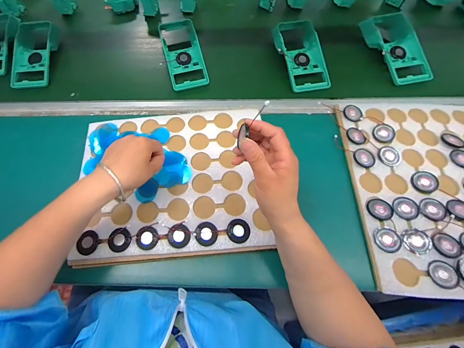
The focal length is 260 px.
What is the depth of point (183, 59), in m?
0.579
